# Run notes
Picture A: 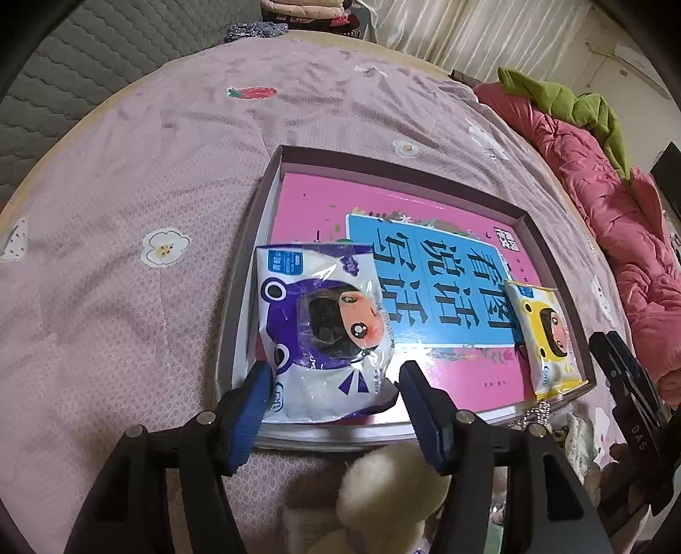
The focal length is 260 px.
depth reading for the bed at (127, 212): 15.2 cm
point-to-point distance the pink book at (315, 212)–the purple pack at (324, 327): 11.4 cm
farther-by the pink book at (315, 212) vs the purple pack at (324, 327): 7.6 cm
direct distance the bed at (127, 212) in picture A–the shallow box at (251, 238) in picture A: 12.1 cm
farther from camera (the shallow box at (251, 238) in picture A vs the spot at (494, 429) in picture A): the shallow box at (251, 238) in picture A
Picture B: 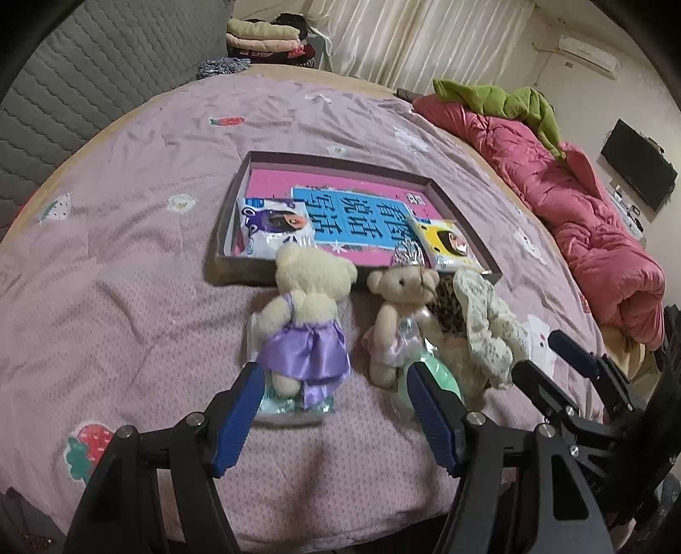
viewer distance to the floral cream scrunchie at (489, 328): 18.8 cm
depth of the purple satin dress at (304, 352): 15.5 cm
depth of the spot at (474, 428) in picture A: 6.7 cm
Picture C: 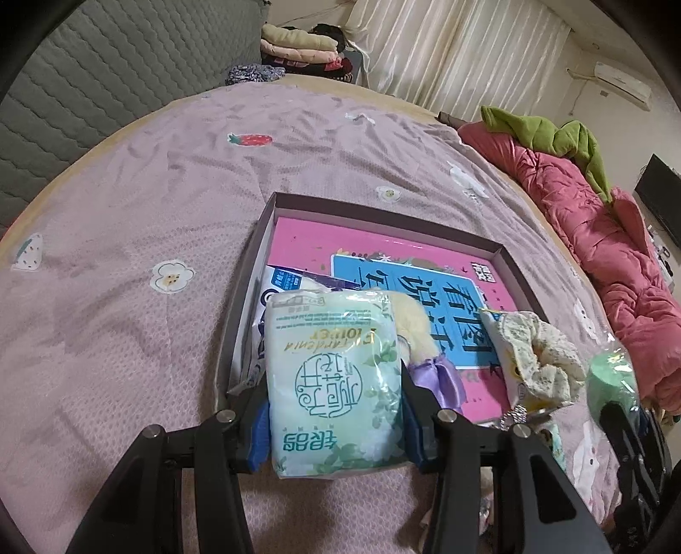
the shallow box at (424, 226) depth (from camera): 28.8 cm
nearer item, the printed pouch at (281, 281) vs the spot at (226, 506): the spot at (226, 506)
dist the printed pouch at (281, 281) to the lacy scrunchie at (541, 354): 23.3 cm
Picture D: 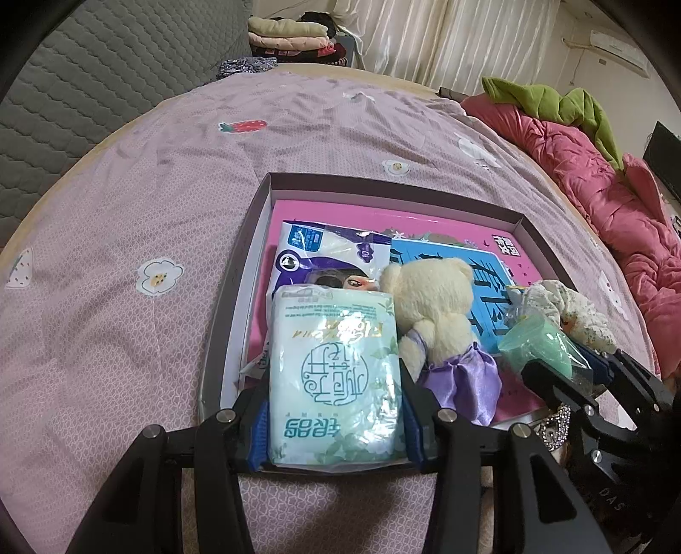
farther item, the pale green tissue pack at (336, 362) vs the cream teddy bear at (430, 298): the cream teddy bear
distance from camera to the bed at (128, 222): 17.8 cm
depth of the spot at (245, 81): 50.3 cm
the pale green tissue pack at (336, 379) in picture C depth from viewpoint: 9.3 cm
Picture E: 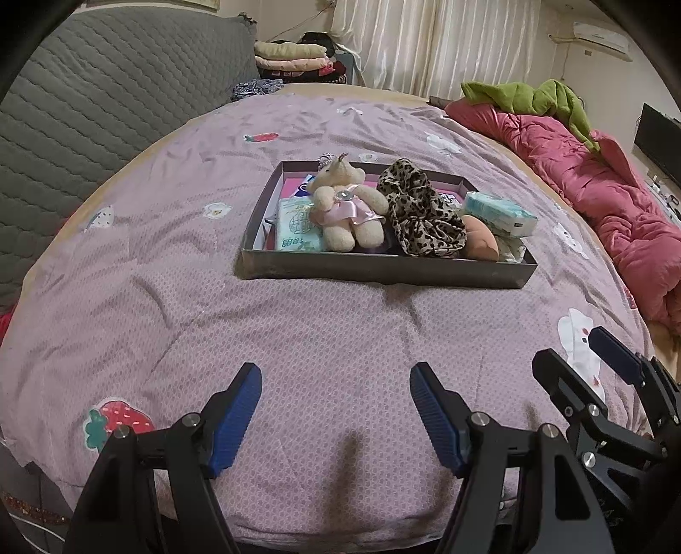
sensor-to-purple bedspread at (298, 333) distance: 20.2 cm
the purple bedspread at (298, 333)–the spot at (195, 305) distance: 9.2 cm
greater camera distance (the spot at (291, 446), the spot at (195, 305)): the spot at (195, 305)
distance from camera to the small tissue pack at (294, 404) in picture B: 15.2 cm
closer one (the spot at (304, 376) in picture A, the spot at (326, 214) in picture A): the spot at (304, 376) in picture A
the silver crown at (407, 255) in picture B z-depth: 20.5 cm
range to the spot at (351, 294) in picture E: 22.3 cm
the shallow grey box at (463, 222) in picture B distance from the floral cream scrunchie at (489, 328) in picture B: 20.5 cm
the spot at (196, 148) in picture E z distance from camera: 43.2 cm
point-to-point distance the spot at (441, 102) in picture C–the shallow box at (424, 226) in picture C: 272.0 cm
